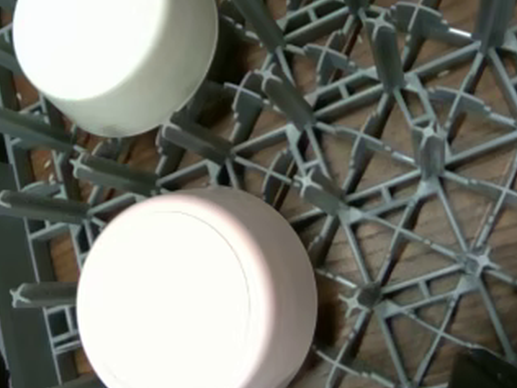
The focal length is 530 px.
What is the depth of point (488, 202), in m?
0.26
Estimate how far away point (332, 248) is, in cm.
29.6
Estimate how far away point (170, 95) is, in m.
0.28
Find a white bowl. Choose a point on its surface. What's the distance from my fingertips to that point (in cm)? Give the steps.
Where the fingertips would meet: at (227, 376), depth ≈ 9.5 cm
White bowl: at (195, 287), depth ≈ 22.7 cm
Forward = object depth − fingertip depth = 22.7 − 9.5 = 13.2 cm
Right of the fingertips ≈ -1.4 cm
Down from the fingertips ≈ 1.1 cm
Straight-line distance = √(forward² + right² + down²) = √(13.2² + (-1.4)² + 1.1²) = 13.3 cm
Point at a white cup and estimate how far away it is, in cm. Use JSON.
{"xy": [115, 20], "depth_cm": 26.6}
